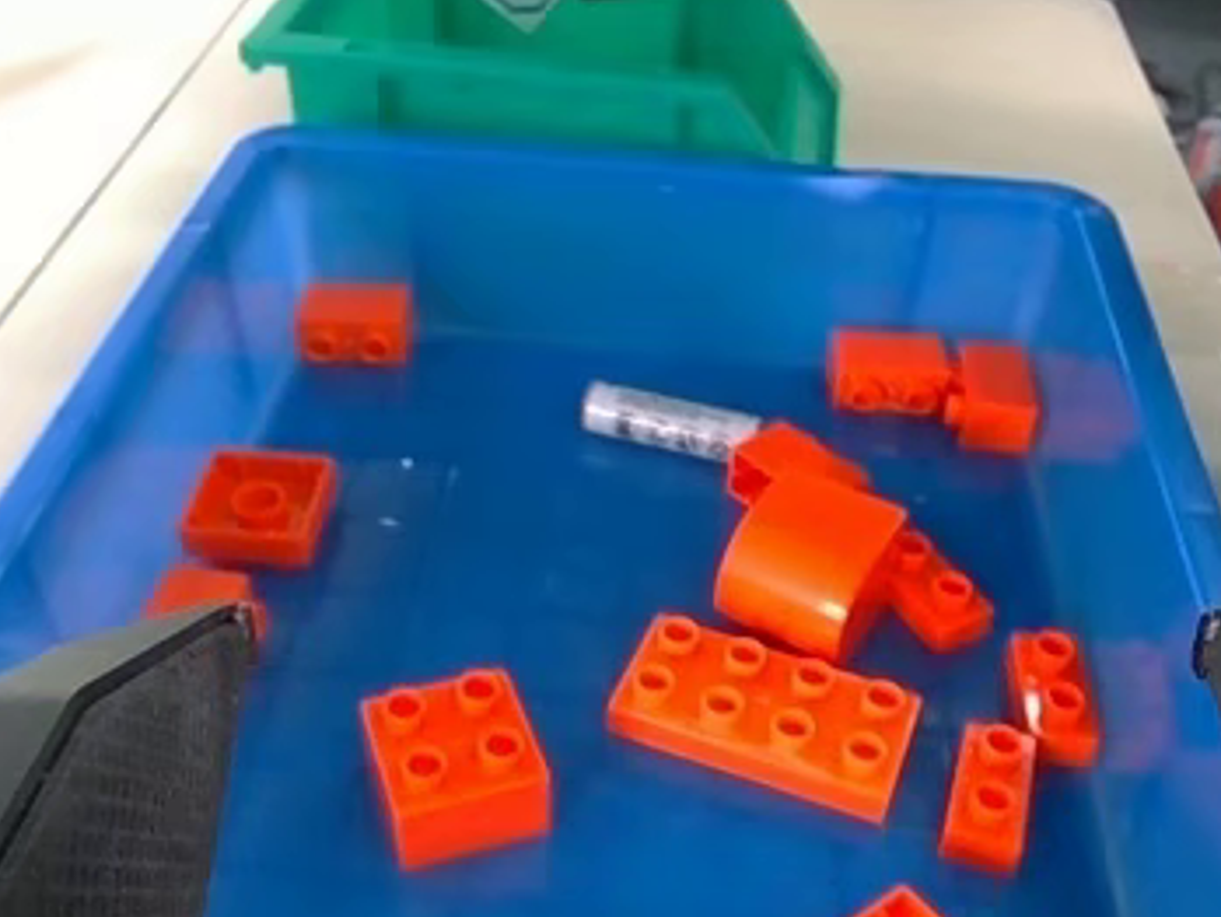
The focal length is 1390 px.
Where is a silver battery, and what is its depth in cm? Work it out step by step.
Position in the image: (638, 418)
Edge pixels: (586, 405), (740, 440)
Span in pixels = sqrt((740 - 586)^2 + (440 - 405)^2) = 158 px
Physical span: about 4.0 cm
Depth = focal length * physical span / span in pixels = 1390 * 4.0 / 158 = 35.2 cm
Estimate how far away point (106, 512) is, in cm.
28.4
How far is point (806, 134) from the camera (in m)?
0.45
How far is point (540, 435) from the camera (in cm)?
36.6
